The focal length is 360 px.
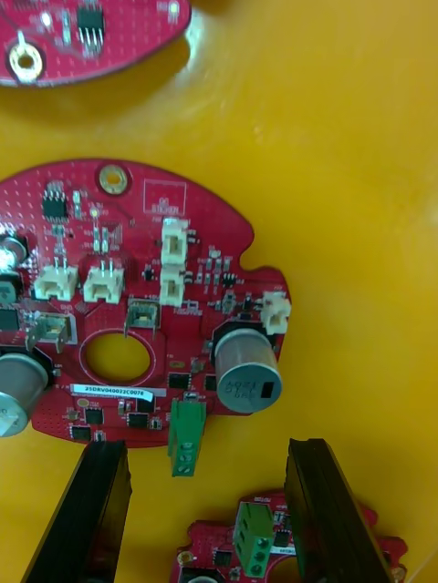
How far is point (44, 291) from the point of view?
83 mm

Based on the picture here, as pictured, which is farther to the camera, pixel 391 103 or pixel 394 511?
pixel 394 511

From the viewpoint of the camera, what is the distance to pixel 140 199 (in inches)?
3.19

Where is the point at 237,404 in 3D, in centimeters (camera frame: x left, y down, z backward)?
(-0.7, 3.0, -8.8)

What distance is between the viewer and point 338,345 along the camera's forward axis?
111 millimetres

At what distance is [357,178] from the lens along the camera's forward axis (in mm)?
96

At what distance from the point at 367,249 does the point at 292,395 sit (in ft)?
0.169

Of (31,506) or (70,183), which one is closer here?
(70,183)

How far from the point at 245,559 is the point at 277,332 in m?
0.084

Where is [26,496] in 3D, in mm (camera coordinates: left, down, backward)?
(63, 74, -122)

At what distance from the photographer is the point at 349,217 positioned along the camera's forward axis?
99 millimetres

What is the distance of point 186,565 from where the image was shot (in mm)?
130

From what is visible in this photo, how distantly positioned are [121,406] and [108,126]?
0.259 ft

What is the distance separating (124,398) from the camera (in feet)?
0.356

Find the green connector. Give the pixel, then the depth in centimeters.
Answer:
(185, 436), 10.1 centimeters

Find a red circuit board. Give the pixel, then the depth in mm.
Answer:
(137,301), 92 mm

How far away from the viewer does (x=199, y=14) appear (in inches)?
3.23

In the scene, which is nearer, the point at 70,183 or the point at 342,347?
the point at 70,183

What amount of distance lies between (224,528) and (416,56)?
0.518 feet
